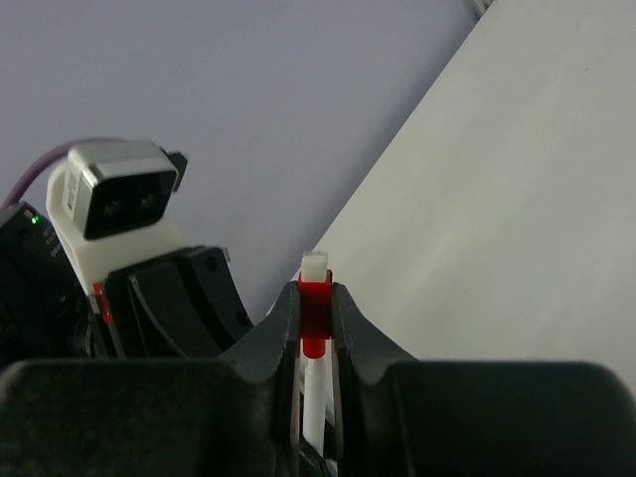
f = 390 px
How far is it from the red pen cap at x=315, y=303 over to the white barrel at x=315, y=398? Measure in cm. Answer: 4.9 cm
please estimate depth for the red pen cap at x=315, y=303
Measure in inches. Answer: 5.3 in
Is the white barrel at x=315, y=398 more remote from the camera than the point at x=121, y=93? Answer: no
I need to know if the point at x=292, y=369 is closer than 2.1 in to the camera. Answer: no
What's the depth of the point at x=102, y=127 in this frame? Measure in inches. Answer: 20.6 in
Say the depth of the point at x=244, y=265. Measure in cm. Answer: 67.8 cm
